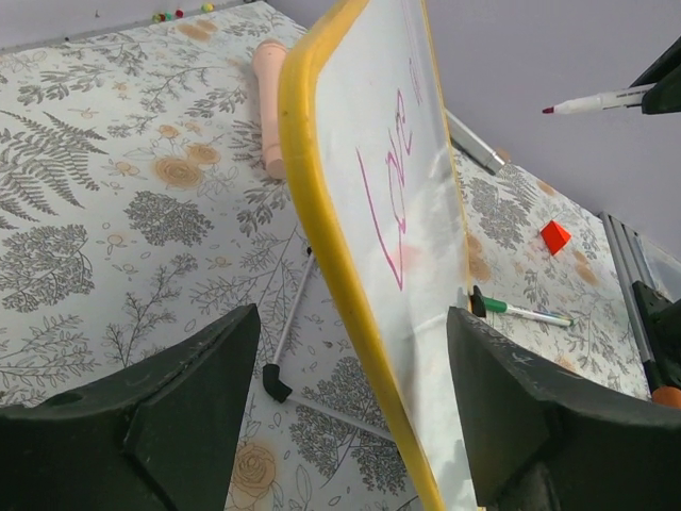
[INFO] deeper of the spot at column 569, row 33 and the spot at column 581, row 313: spot at column 569, row 33
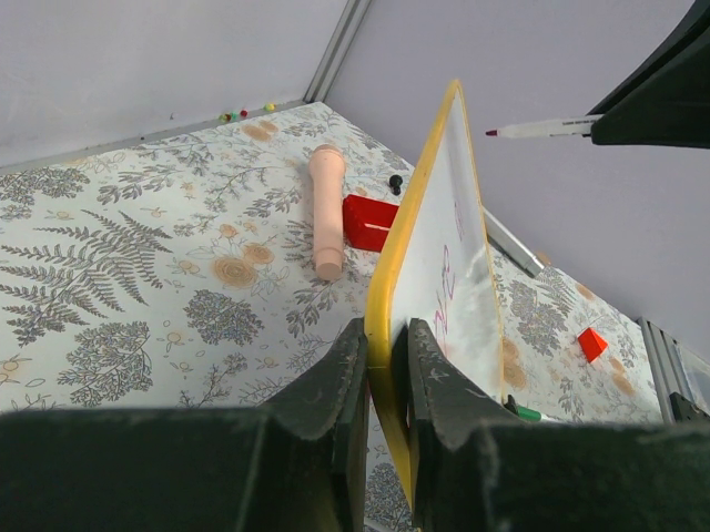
[INFO] deeper of the spot at column 564, row 472 and the spot at column 125, row 169: spot at column 125, row 169
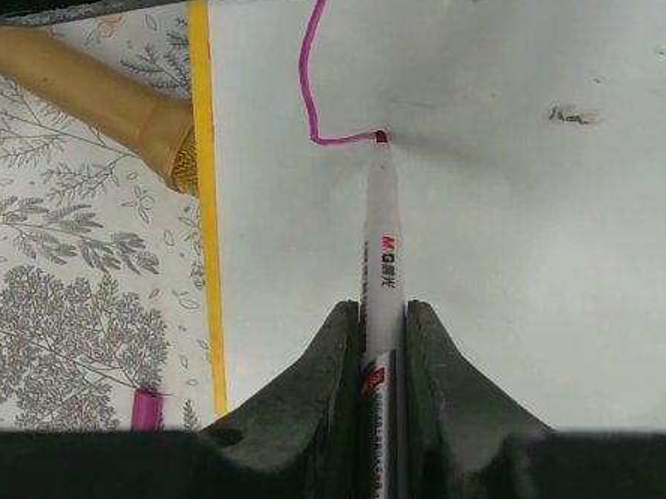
[INFO] deeper of the spot at column 575, row 328 and the spot at column 597, row 131: spot at column 575, row 328
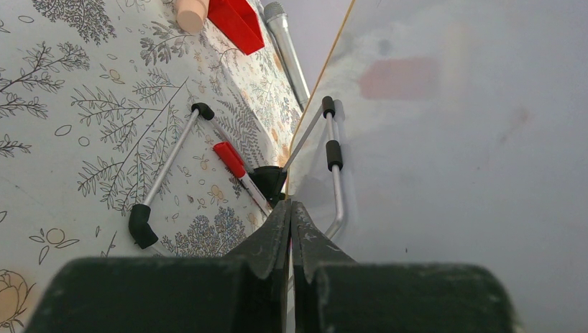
[INFO] deeper of the spot at column 331, row 35 and the spot at column 383, row 40: spot at column 331, row 35
